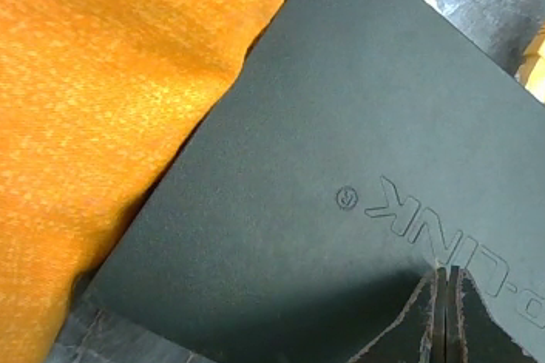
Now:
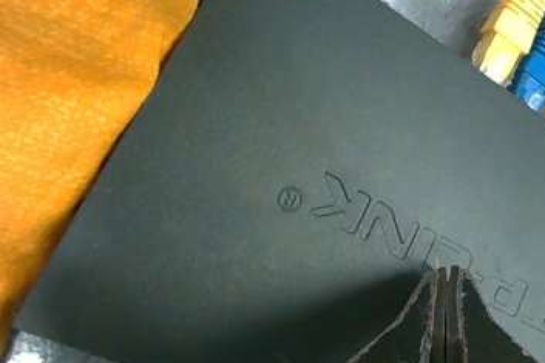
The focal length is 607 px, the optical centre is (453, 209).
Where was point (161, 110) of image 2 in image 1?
[238, 102]
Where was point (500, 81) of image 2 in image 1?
[543, 101]
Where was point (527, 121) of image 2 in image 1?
out of view
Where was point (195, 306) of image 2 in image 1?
[252, 293]
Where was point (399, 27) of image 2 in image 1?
[458, 42]
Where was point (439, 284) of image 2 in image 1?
on the gripper
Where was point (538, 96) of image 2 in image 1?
out of view
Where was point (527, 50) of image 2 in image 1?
out of view
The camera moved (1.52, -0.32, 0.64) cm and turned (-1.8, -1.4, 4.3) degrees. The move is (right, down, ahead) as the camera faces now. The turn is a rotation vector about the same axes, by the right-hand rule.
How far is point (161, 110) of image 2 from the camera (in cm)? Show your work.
Same point in image 1: (238, 102)
Lens distortion: small
With the camera's turn undone = (238, 102) rotated by (1.8, 1.4, -4.3) degrees = (245, 99)
Shift in x = 245 - 161 = 84 px
Pixels from centre = 245 - 453 = -208 px
Depth = (focal length * move right - pixels from centre * move ahead) / shift = (607 * 1.52 - (-208) * 0.64) / 84 = (922.64 - (-133.12)) / 84 = 1055.76 / 84 = 12.6 cm
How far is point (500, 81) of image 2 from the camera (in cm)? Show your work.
Same point in image 1: (543, 101)
Lens distortion: small
With the camera's turn undone = (543, 101) rotated by (1.8, 1.4, -4.3) degrees = (550, 74)
Shift in x = 550 - 500 = 50 px
Pixels from centre = 550 - 453 = 97 px
Depth = (focal length * move right - pixels from centre * move ahead) / shift = (607 * 1.52 - 97 * 0.64) / 50 = (922.64 - 62.08) / 50 = 860.56 / 50 = 17.2 cm
